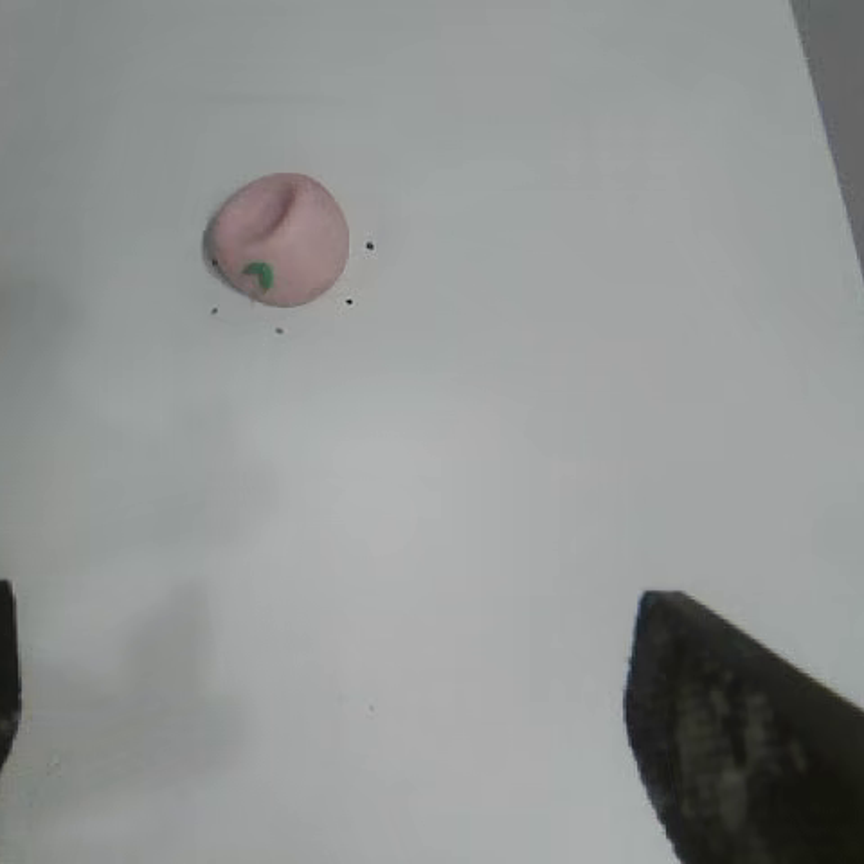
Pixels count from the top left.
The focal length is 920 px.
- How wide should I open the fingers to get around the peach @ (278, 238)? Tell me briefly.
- To grasp the peach @ (278, 238), the gripper must open about 64 millimeters.
